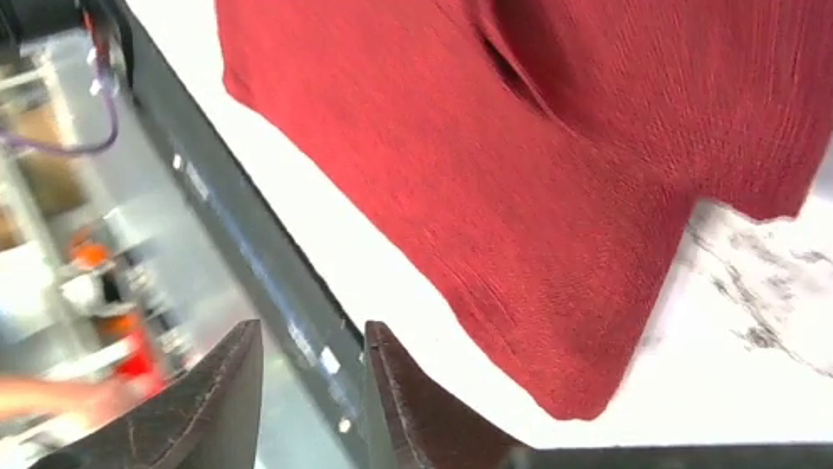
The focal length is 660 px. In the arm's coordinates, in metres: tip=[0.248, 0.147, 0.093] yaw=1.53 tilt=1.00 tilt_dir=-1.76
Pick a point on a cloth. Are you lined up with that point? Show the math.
Cloth: at (529, 47)
Spot straight below the gripper: (564, 208)
Error right in the image ≈ -0.008 m
Error up in the image ≈ 0.049 m
Image right, in the arm's axes = (cos(yaw), sin(yaw)) = (cos(1.53), sin(1.53)) = (0.041, 0.999)
Image up, in the arm's axes = (-sin(yaw), cos(yaw)) = (-0.999, 0.041)
Move = error right × image right + error up × image up = -0.008 × (0.041, 0.999) + 0.049 × (-0.999, 0.041) = (-0.049, -0.006) m
New position = tip + move = (0.248, 0.147) + (-0.049, -0.006) = (0.199, 0.141) m
Distance to move = √((-0.049)² + (-0.006)²) = 0.049 m
Lined up (within 0.02 m)? 0.049 ≥ 0.02, so no
